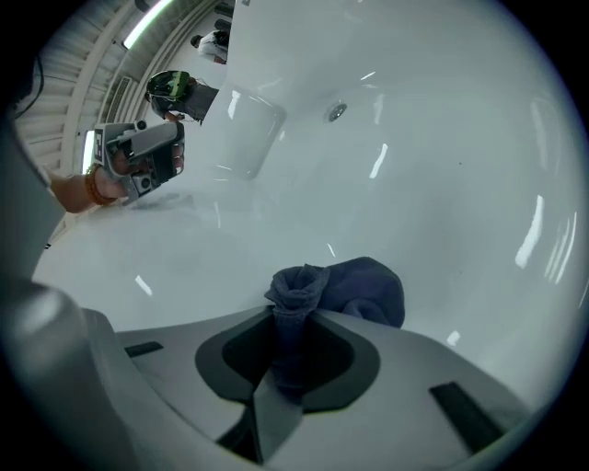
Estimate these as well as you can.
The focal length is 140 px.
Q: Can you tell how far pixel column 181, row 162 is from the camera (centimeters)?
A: 21.2
